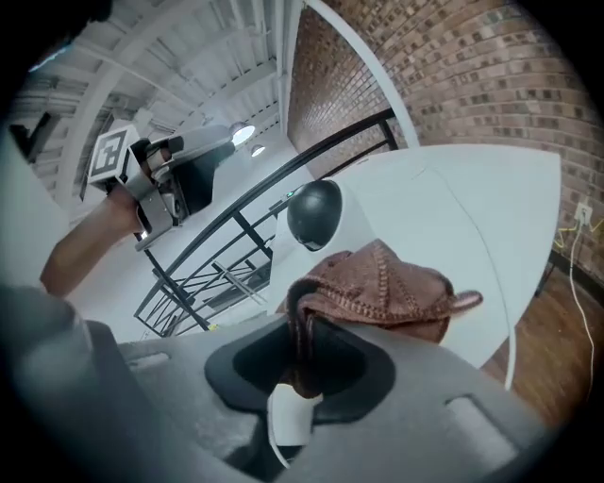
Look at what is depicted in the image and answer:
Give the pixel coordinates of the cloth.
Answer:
(377, 283)

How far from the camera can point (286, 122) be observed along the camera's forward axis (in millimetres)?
3670

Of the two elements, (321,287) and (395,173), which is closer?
(321,287)

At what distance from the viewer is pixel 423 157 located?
11.26 inches

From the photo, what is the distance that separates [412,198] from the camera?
19.8 centimetres

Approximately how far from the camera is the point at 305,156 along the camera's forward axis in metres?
0.921

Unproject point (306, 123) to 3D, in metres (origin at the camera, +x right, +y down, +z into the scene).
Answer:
(0.066, -2.605, 2.581)

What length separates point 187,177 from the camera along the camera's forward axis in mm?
166

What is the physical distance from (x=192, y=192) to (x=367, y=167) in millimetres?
569

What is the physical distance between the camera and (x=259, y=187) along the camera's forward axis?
971 millimetres

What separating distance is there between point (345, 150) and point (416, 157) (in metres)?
2.176

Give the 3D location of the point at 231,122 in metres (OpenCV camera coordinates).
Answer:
(-1.807, -3.037, 2.741)

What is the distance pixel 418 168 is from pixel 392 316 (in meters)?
0.354

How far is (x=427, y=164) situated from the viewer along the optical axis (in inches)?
9.71

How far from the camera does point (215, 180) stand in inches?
185.33

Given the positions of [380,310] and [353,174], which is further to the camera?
[353,174]

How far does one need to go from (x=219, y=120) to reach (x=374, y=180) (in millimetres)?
3874

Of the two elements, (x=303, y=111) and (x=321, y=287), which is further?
(x=303, y=111)
